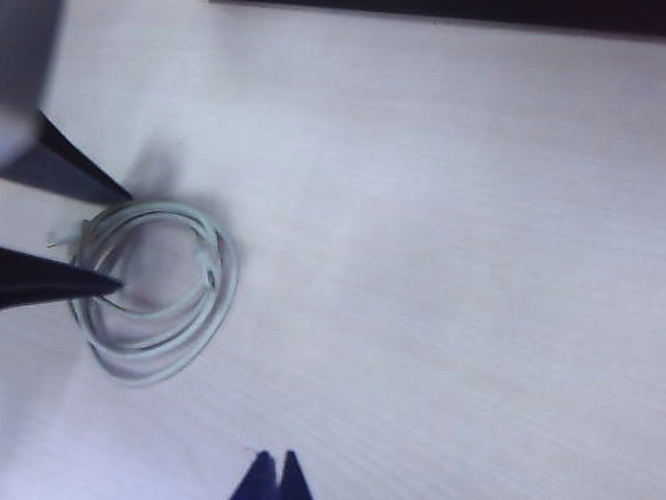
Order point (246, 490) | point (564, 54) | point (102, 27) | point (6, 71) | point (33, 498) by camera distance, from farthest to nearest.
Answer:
1. point (102, 27)
2. point (33, 498)
3. point (564, 54)
4. point (6, 71)
5. point (246, 490)

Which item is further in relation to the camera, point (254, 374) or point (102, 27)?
point (102, 27)

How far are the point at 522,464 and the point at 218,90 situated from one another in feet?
0.725

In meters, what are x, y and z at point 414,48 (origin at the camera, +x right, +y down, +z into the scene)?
(0.037, -0.092, 0.262)

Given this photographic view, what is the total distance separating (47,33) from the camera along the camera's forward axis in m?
0.156

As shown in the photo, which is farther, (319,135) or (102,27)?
(102,27)

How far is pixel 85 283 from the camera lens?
0.786 ft

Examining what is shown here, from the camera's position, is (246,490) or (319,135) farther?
(319,135)

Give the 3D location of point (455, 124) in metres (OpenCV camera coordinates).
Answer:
(0.053, -0.054, 0.244)

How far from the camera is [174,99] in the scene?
0.304 m

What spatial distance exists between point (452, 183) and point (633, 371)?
96 millimetres

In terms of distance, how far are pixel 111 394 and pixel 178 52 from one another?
181 mm

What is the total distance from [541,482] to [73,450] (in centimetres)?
19.8

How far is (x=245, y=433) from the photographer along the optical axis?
0.236 m

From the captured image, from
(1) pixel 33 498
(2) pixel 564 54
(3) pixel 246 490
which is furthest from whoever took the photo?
(1) pixel 33 498

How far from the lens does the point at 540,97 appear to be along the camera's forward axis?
9.22 inches

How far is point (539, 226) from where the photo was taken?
0.220 m

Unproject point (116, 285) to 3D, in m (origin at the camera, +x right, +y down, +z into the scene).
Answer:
(-0.097, 0.016, 0.259)

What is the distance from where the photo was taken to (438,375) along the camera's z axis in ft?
0.711

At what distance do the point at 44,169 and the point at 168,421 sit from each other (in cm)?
11.9

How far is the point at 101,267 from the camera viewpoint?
0.285 metres

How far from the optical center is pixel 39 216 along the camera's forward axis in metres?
0.311

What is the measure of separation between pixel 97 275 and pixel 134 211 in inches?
1.74
